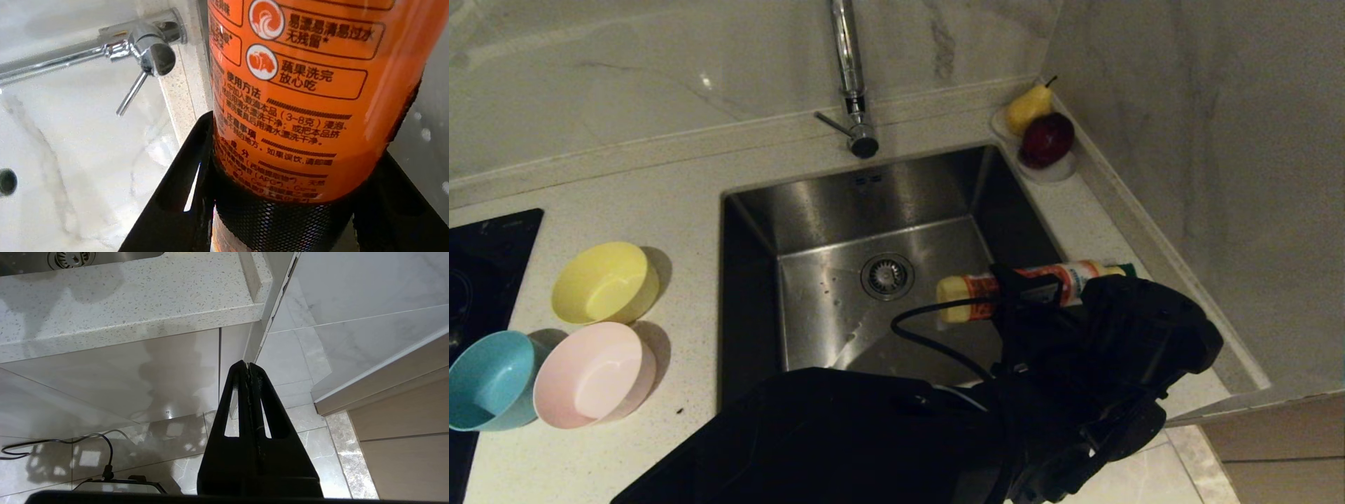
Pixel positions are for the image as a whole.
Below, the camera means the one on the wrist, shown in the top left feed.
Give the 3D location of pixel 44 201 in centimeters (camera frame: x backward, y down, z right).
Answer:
(-59.9, 14.4, -33.7)

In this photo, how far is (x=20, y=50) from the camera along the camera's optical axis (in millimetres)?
433

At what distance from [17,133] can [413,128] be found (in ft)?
1.946

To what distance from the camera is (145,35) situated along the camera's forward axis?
1.294 feet

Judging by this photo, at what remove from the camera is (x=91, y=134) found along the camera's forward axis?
21.93 inches

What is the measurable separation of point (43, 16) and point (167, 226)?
1.463ft

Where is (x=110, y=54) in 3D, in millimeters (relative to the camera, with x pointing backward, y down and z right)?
(-414, -93, -147)

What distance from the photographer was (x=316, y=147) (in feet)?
0.203

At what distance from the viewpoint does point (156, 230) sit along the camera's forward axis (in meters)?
0.069

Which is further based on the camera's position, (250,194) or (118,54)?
(118,54)

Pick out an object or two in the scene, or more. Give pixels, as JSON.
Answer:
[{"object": "bottle", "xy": [308, 57]}]

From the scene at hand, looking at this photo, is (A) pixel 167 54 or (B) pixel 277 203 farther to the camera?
(A) pixel 167 54

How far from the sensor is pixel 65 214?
0.637 metres

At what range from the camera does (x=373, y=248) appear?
0.074 m

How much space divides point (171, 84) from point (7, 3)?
0.800 ft

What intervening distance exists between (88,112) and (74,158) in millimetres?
99

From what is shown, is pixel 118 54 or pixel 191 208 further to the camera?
pixel 118 54

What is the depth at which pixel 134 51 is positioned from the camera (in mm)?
403
